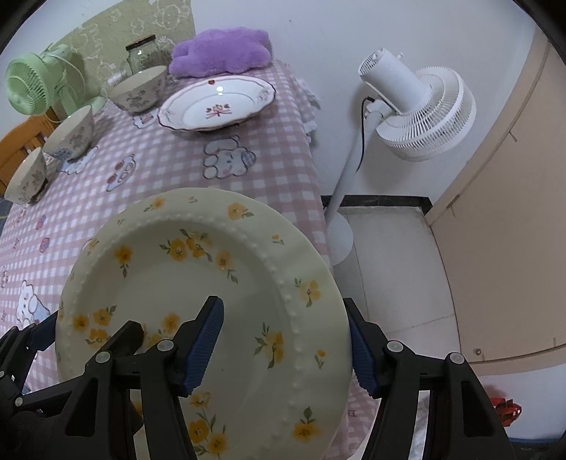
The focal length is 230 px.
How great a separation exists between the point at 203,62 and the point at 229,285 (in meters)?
0.47

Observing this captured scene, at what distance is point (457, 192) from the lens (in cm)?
79.7

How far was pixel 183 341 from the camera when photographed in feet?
0.24

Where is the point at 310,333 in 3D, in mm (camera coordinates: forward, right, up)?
(88, 12, -44)

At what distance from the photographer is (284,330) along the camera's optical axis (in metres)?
0.10

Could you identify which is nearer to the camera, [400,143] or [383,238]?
[400,143]

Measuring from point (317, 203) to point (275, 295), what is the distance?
0.451ft

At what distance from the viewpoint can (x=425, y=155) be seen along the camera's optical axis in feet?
1.26

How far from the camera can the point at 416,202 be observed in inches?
42.36

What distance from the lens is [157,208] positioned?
0.418 ft

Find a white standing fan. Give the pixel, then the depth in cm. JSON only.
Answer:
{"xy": [420, 107], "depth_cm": 36.4}

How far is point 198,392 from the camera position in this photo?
10.0 centimetres

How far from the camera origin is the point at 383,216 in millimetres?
1080

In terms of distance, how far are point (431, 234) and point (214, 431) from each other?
50.50 inches

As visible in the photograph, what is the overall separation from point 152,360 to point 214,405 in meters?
0.06

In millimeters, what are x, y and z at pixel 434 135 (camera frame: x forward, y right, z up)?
(335, 292, 188)

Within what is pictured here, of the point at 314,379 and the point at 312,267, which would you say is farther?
the point at 312,267

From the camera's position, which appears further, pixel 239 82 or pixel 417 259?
pixel 417 259
